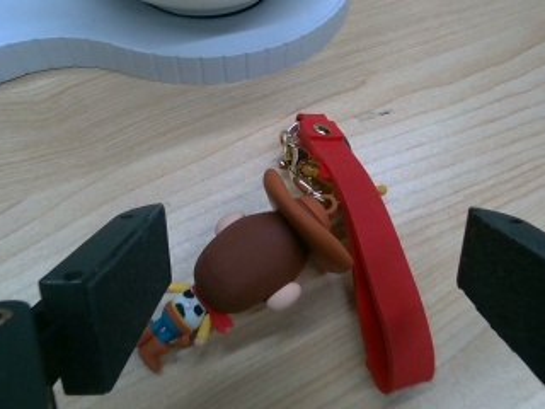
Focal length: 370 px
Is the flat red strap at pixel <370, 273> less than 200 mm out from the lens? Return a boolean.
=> true
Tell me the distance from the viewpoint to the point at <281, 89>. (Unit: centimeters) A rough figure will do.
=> I'd estimate 17 cm.
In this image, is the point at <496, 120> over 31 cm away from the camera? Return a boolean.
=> false
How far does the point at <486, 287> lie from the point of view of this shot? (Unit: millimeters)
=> That's 82 mm.
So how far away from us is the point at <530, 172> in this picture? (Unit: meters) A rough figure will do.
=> Roughly 0.16 m from the viewpoint.
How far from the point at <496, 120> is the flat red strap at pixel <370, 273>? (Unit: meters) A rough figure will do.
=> Straight line: 0.12 m.
